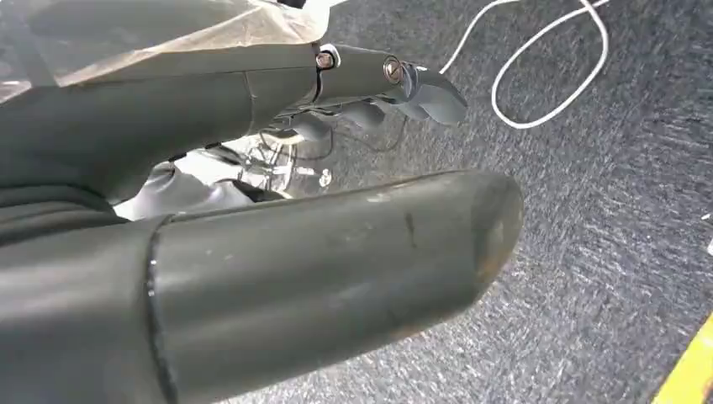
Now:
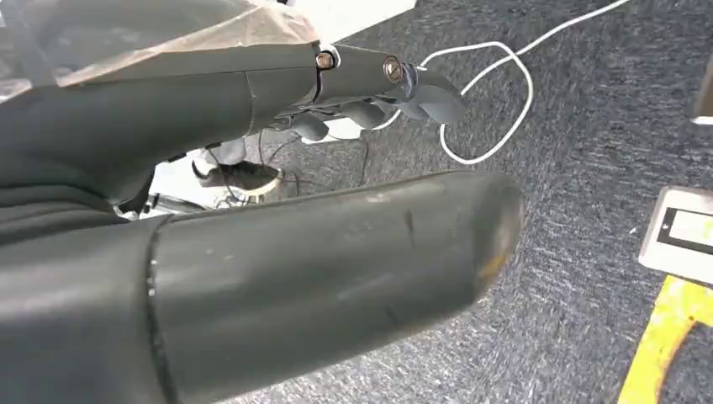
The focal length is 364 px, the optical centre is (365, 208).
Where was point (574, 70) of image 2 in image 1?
[662, 27]
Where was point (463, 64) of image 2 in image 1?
[528, 15]
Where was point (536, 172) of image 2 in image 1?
[598, 142]
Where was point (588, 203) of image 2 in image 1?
[656, 181]
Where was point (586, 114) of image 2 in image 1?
[669, 79]
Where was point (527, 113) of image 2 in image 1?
[597, 74]
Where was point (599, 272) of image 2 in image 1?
[657, 258]
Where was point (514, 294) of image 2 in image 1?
[555, 271]
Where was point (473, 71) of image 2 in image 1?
[539, 23]
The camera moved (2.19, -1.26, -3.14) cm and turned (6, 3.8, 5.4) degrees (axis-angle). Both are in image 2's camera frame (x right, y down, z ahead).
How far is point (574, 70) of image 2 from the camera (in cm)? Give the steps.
In image 1: (662, 27)
Lens distortion: small
Corrected for the turn = (662, 27) rotated by (-6, -3.8, -5.4) degrees = (597, 56)
Shift in x = 597 - 574 = 23 px
Pixels from centre = 597 - 365 = 232 px
Depth = (focal length * move right - pixels from centre * move ahead) / shift = (364 * 2.19 - 232 * (-3.14)) / 23 = (797.16 - (-728.48)) / 23 = 1525.64 / 23 = 66.3 cm
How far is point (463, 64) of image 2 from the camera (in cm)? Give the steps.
In image 1: (528, 15)
Lens distortion: small
Corrected for the turn = (528, 15) rotated by (-6, -3.8, -5.4) degrees = (477, 53)
Shift in x = 477 - 463 = 14 px
Pixels from centre = 477 - 365 = 112 px
Depth = (focal length * move right - pixels from centre * move ahead) / shift = (364 * 2.19 - 112 * (-3.14)) / 14 = (797.16 - (-351.68)) / 14 = 1148.84 / 14 = 82.1 cm
